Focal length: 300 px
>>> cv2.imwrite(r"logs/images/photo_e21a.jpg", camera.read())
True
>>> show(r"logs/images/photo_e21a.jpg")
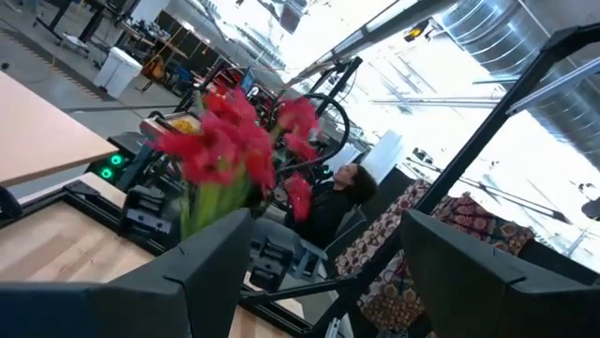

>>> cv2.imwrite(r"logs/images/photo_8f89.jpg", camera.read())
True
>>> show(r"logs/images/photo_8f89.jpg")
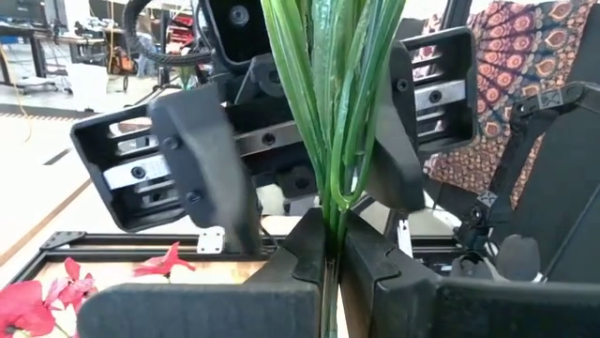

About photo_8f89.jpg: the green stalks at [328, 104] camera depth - 0.09 m
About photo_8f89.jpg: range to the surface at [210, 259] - 0.65 m
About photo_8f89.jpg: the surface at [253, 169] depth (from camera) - 0.15 m
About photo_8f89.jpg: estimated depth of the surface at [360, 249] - 0.07 m
